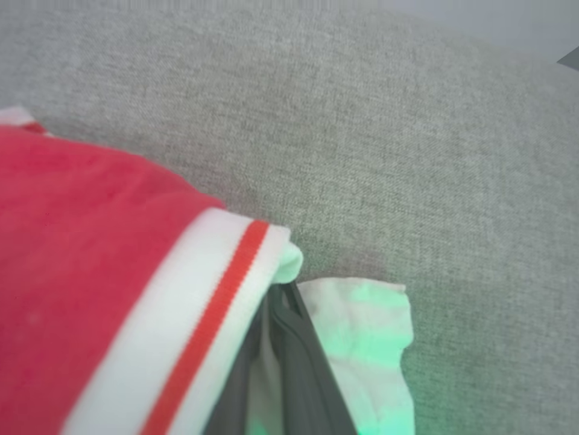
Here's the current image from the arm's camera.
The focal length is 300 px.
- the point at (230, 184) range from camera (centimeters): 10.1
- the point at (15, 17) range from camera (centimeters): 10.0
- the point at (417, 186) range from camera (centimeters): 11.9
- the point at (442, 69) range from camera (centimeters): 14.0
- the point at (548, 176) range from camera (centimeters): 13.7
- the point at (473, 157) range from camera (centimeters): 12.9
